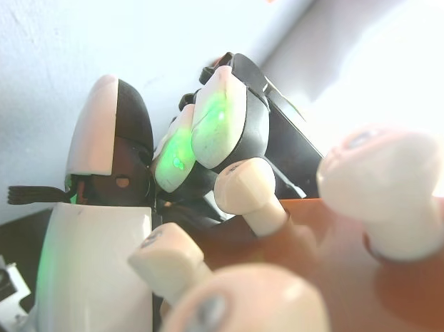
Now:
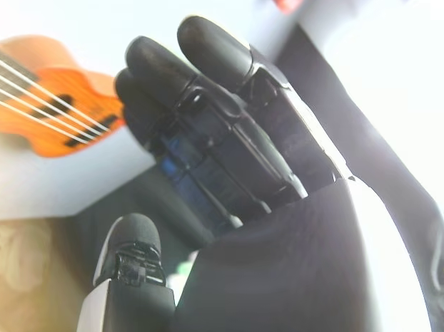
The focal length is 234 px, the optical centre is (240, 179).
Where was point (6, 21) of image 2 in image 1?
out of view
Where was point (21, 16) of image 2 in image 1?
out of view
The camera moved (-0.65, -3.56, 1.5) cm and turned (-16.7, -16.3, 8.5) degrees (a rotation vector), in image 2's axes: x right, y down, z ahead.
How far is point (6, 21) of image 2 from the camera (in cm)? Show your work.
Match in image 1: out of view, so can't triangulate
Estimated depth ≈ 14.7 cm
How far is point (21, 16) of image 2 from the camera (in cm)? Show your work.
Match in image 1: out of view, so can't triangulate
Estimated depth ≈ 15.1 cm
